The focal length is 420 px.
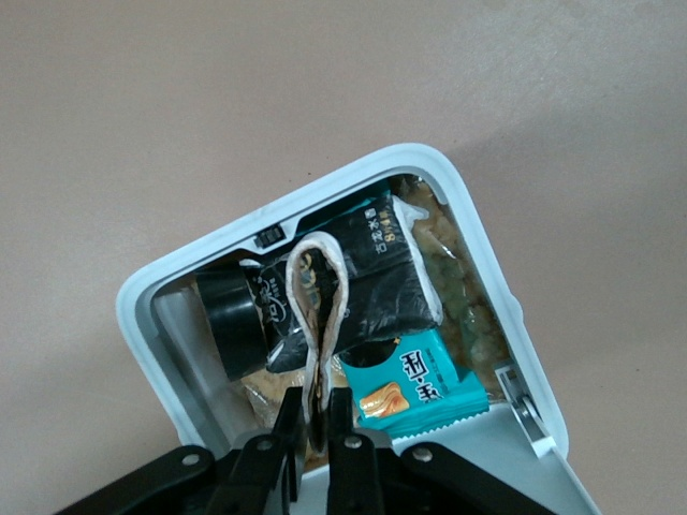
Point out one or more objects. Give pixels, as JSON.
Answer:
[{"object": "beige rubber band", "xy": [320, 321]}]

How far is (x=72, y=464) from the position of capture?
327mm

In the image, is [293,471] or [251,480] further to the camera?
[293,471]

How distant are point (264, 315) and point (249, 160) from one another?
141mm

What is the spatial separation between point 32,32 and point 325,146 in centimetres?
21.2

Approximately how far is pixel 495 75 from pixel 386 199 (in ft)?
0.488

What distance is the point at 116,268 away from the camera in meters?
0.297

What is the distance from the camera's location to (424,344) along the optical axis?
0.177 metres

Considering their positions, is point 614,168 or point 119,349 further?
point 119,349

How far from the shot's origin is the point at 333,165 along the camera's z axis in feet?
0.887

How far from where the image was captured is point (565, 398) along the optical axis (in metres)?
0.282

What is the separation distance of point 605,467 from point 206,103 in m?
0.370

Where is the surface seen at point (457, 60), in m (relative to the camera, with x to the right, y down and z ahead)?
(0.068, -0.122, 0.253)

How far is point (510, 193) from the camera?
263 mm

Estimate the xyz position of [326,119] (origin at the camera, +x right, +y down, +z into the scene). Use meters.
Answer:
(-0.012, -0.089, 0.266)

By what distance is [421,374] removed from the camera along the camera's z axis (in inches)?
7.01

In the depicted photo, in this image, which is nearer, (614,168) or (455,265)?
(455,265)

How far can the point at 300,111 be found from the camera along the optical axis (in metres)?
0.267
